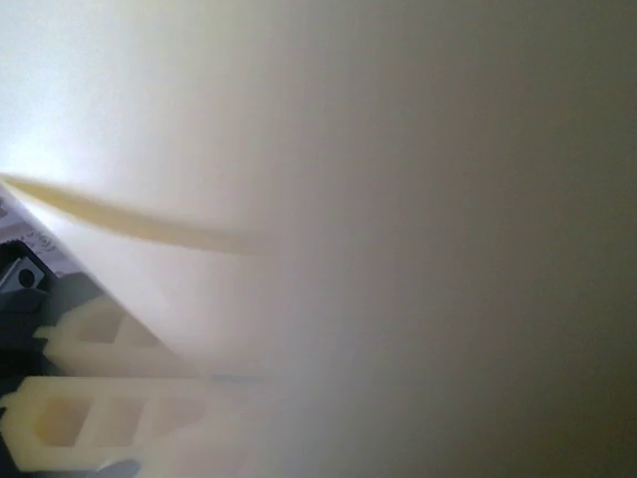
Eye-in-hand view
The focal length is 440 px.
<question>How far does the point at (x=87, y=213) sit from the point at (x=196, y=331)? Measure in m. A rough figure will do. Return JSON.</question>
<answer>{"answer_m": 0.02}</answer>
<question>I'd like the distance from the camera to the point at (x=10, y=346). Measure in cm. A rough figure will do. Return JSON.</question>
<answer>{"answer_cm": 10}</answer>
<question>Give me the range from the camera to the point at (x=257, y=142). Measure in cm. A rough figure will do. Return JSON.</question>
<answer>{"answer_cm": 5}</answer>
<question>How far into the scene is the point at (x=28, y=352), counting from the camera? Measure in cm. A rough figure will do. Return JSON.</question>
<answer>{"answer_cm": 10}</answer>
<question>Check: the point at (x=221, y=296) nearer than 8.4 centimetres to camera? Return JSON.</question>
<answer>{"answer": true}</answer>
